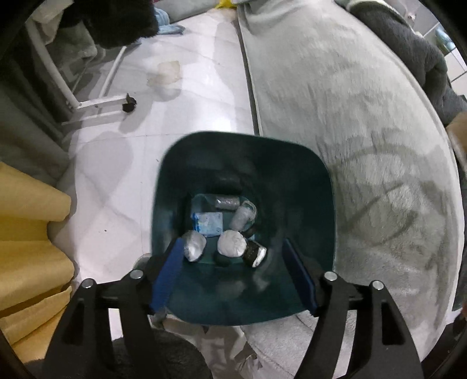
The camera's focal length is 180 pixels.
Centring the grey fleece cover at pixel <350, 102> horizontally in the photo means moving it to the left.
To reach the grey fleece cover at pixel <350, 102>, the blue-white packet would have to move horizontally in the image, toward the right.
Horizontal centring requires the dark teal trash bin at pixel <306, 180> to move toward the left.
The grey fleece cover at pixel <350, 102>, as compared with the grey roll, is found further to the right in the image.
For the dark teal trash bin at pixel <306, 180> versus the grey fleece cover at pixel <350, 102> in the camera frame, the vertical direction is down.
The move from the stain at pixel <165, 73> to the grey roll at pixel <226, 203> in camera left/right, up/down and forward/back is 236 millimetres right, 477 millimetres down and 68 millimetres back.
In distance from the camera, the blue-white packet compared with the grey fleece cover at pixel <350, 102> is farther.
